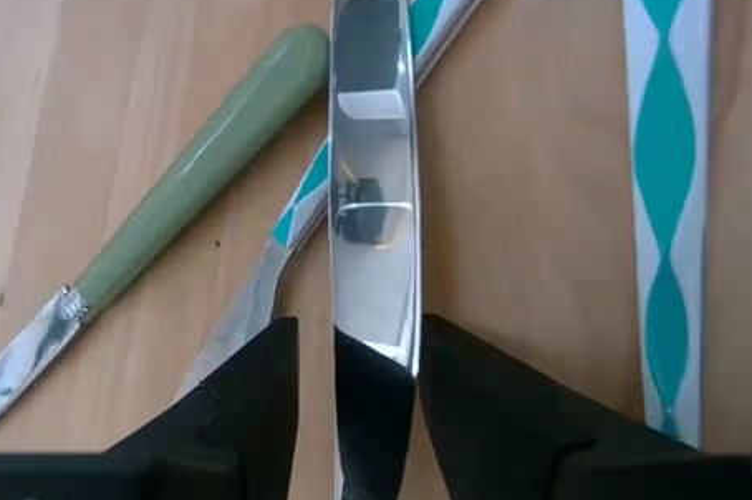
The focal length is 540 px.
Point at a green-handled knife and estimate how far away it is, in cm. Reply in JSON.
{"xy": [191, 173], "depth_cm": 13.8}
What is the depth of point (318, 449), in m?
0.12
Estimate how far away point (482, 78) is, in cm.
11.1
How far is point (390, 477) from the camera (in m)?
0.09
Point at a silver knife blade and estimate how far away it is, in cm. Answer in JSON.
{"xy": [370, 247], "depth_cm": 9.7}
